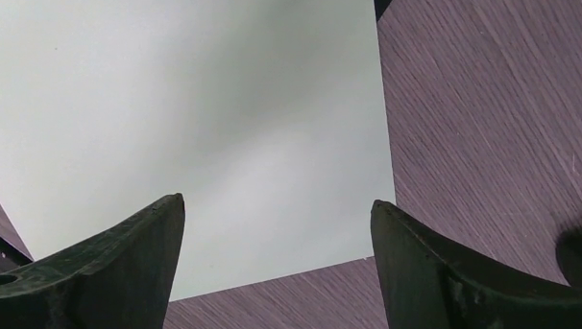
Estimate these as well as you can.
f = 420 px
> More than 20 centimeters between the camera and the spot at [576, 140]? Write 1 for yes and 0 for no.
1
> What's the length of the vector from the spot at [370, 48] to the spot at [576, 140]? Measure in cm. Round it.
14 centimeters.
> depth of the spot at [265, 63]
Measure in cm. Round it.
21 centimeters.
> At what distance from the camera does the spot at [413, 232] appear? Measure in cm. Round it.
11 centimeters.
